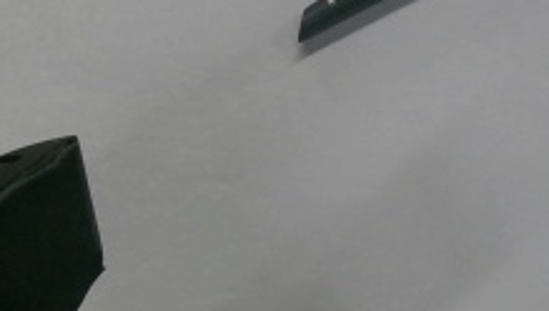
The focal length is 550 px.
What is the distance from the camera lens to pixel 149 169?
17.7cm

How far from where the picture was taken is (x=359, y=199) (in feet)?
0.550

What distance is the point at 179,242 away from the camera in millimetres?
166

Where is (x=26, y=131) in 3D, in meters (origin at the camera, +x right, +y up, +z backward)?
(-0.080, 0.007, -0.187)

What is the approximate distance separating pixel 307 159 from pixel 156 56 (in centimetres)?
6.5

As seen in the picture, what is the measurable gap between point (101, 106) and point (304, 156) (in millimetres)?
70

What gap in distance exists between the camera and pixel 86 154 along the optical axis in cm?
18.1

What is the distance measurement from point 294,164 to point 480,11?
3.57 inches

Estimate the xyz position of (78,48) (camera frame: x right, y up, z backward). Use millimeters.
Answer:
(-67, 36, -200)

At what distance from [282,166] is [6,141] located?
0.089m

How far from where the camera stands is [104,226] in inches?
6.68

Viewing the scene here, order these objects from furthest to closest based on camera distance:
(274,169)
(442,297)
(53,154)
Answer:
(274,169), (442,297), (53,154)

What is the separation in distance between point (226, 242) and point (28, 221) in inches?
3.61

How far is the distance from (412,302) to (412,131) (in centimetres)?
5.6

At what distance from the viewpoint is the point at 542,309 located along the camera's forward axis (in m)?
0.148

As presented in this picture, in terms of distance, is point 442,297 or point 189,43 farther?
point 189,43

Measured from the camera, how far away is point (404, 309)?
0.151 metres

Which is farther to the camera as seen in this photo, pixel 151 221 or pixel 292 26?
pixel 292 26

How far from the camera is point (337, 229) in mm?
164

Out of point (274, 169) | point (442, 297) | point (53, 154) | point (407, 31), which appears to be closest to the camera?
point (53, 154)

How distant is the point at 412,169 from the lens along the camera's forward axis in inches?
6.73

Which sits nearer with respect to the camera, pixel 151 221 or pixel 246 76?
pixel 151 221

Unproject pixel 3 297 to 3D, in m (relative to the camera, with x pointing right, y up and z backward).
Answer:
(-0.034, -0.018, -0.071)
